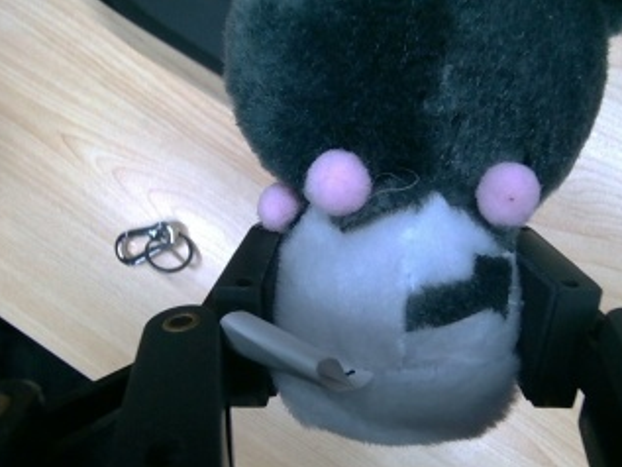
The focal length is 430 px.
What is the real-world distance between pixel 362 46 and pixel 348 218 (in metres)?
0.030

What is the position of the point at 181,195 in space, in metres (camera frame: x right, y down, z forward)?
(-0.086, -0.026, 0.298)

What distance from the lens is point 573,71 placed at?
67 mm

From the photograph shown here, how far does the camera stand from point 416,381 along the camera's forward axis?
7.5 centimetres

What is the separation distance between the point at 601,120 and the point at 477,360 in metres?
0.234

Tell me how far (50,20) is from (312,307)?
0.336 metres

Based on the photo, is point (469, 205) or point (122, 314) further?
point (122, 314)

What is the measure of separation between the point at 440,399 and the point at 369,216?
0.117 ft

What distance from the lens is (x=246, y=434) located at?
0.294m

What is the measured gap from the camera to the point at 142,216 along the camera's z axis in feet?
1.000

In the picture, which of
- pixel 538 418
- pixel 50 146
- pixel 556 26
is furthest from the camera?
pixel 50 146

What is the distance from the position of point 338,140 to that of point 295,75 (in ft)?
0.044

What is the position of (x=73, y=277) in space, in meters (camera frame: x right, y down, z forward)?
(-0.167, 0.031, 0.318)

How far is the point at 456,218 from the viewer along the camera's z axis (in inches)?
2.96

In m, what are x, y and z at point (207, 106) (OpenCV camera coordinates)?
(-0.068, -0.084, 0.291)

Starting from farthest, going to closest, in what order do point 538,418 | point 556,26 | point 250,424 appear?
1. point 250,424
2. point 538,418
3. point 556,26

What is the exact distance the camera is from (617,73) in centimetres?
23.5

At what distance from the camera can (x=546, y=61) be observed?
66mm

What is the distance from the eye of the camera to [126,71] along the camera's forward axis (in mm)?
302

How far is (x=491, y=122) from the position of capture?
0.070 metres

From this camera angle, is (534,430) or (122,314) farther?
(122,314)

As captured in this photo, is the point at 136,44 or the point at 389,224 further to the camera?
the point at 136,44
